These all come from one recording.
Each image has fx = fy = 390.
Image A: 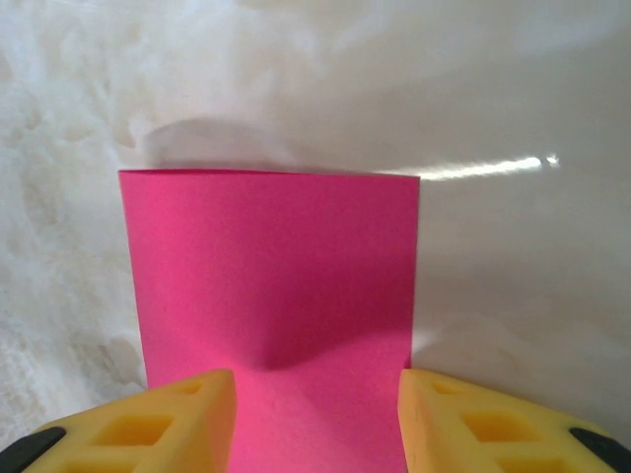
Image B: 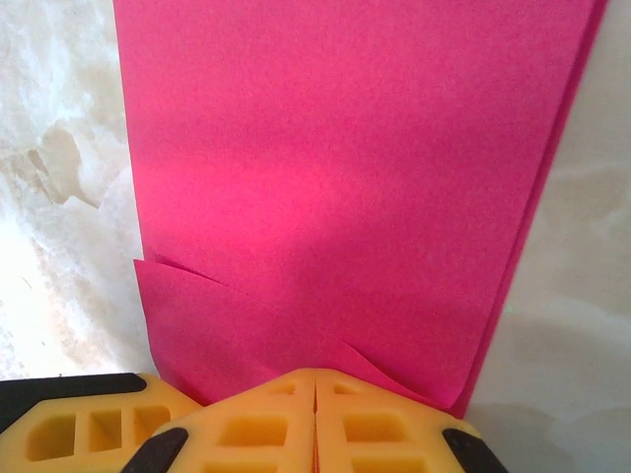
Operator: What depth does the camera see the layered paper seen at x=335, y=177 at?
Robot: The layered paper seen at x=335, y=177 sits about 0.072 m away.
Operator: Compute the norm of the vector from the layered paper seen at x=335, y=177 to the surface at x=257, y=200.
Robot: Close to 0.021 m.
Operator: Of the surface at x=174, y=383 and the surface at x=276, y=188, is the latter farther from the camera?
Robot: No.
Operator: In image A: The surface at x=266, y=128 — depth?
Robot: Somewhere near 0.098 m.
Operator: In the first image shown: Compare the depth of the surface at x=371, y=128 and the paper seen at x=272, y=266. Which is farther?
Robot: It's the paper seen at x=272, y=266.
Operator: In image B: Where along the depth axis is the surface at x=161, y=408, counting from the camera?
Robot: 0.107 m from the camera.
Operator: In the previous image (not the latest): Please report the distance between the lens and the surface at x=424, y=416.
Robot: It's about 0.073 m away.
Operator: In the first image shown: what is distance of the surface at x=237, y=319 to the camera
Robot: Depth: 0.117 m.
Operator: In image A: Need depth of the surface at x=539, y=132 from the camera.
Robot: Roughly 0.065 m.
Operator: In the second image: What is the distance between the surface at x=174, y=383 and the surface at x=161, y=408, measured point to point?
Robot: My estimate is 0.026 m.
